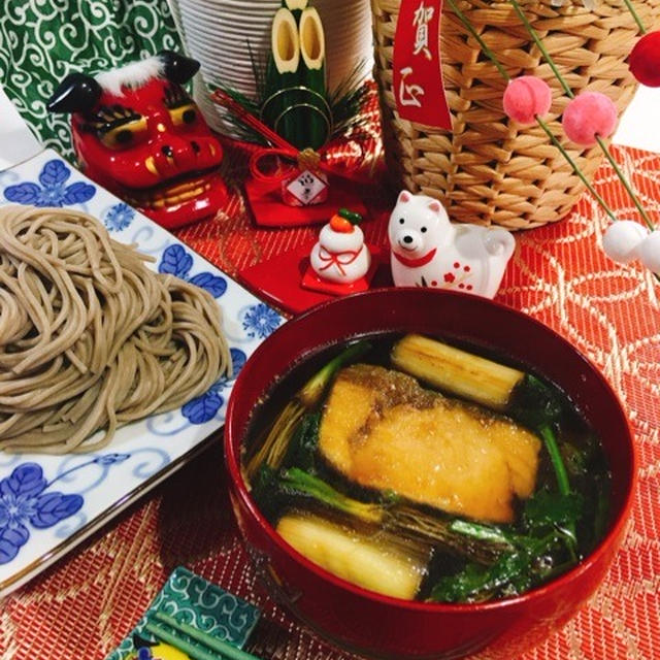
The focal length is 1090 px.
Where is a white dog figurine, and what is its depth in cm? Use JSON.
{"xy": [444, 249], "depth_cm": 40.4}
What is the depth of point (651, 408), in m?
0.389
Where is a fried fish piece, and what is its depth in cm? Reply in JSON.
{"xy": [426, 444], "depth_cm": 32.2}
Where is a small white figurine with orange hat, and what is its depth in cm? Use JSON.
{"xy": [339, 257], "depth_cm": 42.2}
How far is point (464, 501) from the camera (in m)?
0.312
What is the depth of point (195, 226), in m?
0.470
